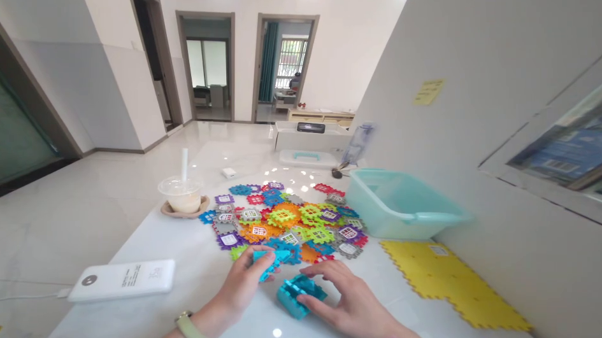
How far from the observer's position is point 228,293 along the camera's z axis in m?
0.224

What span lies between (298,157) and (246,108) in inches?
144.58

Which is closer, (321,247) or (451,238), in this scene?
(321,247)

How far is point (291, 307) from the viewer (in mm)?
278

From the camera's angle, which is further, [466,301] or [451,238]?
[451,238]

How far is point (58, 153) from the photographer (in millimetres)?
1799

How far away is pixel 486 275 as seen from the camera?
45.7 cm

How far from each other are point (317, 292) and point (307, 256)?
0.107 metres

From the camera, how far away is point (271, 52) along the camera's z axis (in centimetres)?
597.3

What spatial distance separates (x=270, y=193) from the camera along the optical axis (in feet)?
1.980

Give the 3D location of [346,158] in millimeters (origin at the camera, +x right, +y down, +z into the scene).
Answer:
(188, -57, 965)

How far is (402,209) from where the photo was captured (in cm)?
62.8

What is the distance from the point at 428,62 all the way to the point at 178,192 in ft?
2.670

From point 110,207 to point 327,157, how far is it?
180.3 centimetres

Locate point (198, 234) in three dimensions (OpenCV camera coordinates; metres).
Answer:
(-0.233, 0.198, 0.397)

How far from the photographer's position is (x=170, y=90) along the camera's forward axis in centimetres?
307.4

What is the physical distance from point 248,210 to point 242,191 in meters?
0.118

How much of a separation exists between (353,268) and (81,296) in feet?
1.656

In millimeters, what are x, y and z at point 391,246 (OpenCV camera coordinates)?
(197, 233, 489)

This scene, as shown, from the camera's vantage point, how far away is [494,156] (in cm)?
48.7
